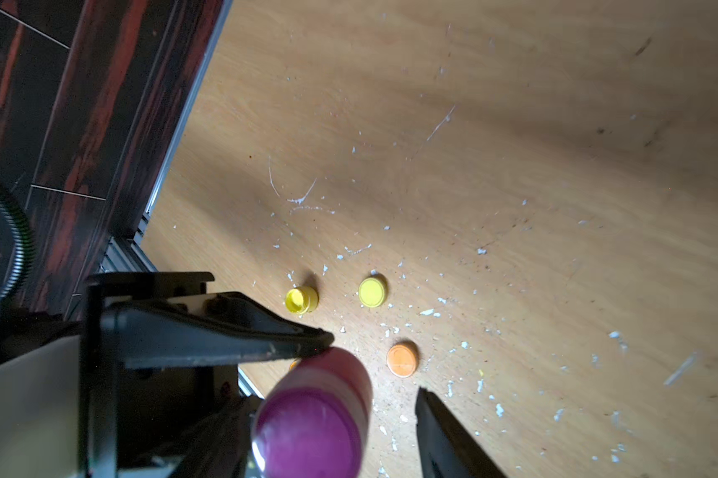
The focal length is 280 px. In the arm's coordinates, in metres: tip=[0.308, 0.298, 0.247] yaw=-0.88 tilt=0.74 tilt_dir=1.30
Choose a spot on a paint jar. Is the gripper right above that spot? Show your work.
Paint jar: pixel (311, 438)
Where the gripper would land: (327, 409)
Error right in the image ~ 0.005 m, after correcting for the viewing angle (in raw pixels, the point is left of the landing spot)
Error up in the image ~ 0.000 m
Image right, in the arm's axes = (cos(yaw), sin(yaw)) = (cos(-0.88), sin(-0.88)) = (0.637, -0.771)
Image up, in the arm's axes = (-sin(yaw), cos(yaw)) = (0.771, 0.637)
Move = error right * image right + error up * image up = 0.005 * (0.637, -0.771) + 0.000 * (0.771, 0.637) = (0.003, -0.004) m
New position = tip + move = (0.308, 0.298) + (0.003, -0.004) = (0.311, 0.294) m
Length of the move = sqrt(0.003**2 + (-0.004)**2) = 0.005 m
Lined up (within 0.02 m)? 0.005 < 0.02, so yes
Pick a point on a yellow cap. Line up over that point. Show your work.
Yellow cap: pixel (372, 292)
Where the gripper would land: (327, 409)
Error right in the image ~ -0.062 m, after correcting for the viewing angle (in raw pixels, the point is right of the landing spot)
Error up in the image ~ 0.032 m
Image right, in the arm's axes = (cos(yaw), sin(yaw)) = (cos(-0.88), sin(-0.88)) = (0.637, -0.771)
Image up, in the arm's axes = (-sin(yaw), cos(yaw)) = (0.771, 0.637)
Move = error right * image right + error up * image up = -0.062 * (0.637, -0.771) + 0.032 * (0.771, 0.637) = (-0.015, 0.068) m
New position = tip + move = (0.308, 0.298) + (-0.015, 0.068) = (0.293, 0.366) m
Length of the move = sqrt((-0.015)**2 + 0.068**2) = 0.070 m
Lined up to begin with (within 0.02 m)? 0.070 >= 0.02, so no
